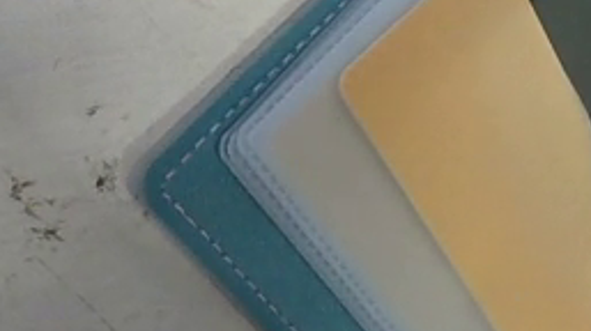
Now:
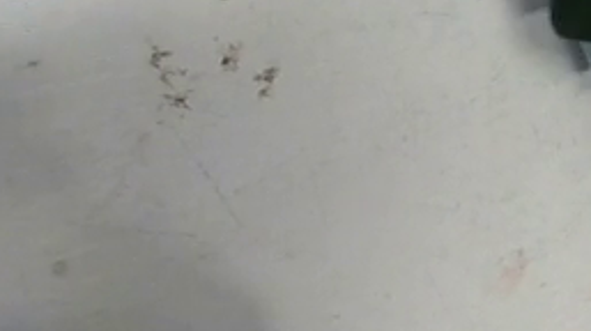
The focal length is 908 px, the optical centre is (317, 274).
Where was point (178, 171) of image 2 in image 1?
[56, 308]
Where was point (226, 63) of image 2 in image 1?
[101, 184]
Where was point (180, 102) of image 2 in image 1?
[51, 234]
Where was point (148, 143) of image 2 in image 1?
[17, 283]
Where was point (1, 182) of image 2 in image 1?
out of view
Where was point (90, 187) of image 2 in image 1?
out of view
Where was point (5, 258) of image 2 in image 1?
out of view
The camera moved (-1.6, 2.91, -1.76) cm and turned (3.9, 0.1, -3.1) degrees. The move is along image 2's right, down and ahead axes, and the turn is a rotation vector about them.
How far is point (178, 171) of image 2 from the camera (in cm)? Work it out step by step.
In image 1: (56, 308)
Lens distortion: small
Corrected for the turn = (56, 308) rotated by (-3.9, -0.1, 3.1) degrees = (50, 356)
Shift in y = 356 − 171 = 185 px
Pixels from centre = 356 − 274 = 82 px
Depth = (focal length × move down − pixels from centre × move ahead) / shift = (908 × 2.91 − 82 × (-1.76)) / 185 = (2642.28 − (-144.32)) / 185 = 2786.6 / 185 = 15.1 cm
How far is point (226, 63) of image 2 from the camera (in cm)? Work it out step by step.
In image 1: (101, 184)
Lens distortion: small
Corrected for the turn = (101, 184) rotated by (-3.9, -0.1, 3.1) degrees = (104, 235)
Shift in y = 235 − 63 = 172 px
Pixels from centre = 235 − 274 = -39 px
Depth = (focal length × move down − pixels from centre × move ahead) / shift = (908 × 2.91 − (-39) × (-1.76)) / 172 = (2642.28 − 68.64) / 172 = 2573.64 / 172 = 15.0 cm
